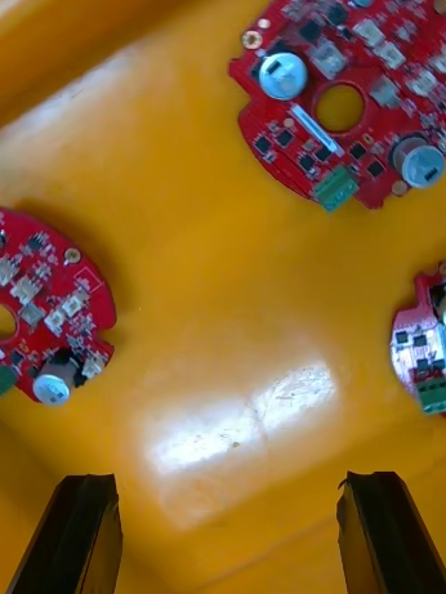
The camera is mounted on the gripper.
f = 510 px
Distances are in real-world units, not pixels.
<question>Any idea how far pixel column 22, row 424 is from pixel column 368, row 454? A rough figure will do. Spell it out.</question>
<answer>Eighteen centimetres.</answer>
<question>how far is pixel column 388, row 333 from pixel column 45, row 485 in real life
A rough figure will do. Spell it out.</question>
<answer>Eighteen centimetres.</answer>
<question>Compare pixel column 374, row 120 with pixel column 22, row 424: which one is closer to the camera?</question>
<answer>Pixel column 374, row 120.</answer>
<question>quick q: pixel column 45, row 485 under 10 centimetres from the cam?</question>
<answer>Nope.</answer>
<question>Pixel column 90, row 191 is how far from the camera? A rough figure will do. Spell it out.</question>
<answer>Twenty centimetres.</answer>
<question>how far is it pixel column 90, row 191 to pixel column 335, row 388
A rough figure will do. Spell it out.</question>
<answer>Fifteen centimetres.</answer>
